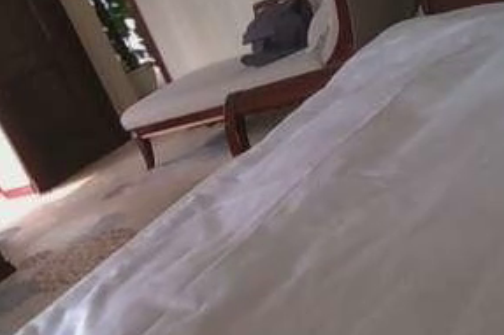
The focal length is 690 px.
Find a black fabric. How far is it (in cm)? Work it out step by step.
Position in the image: (278, 28)
Endpoints: (246, 43), (311, 16)
Span in pixels = sqrt((311 - 246)^2 + (43 - 16)^2) = 70 px
Real span: about 36.1 cm
Depth = focal length * real span / span in pixels = 690 * 36.1 / 70 = 355.8 cm
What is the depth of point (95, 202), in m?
4.068
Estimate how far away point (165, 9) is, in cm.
440.4
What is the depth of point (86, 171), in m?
5.001
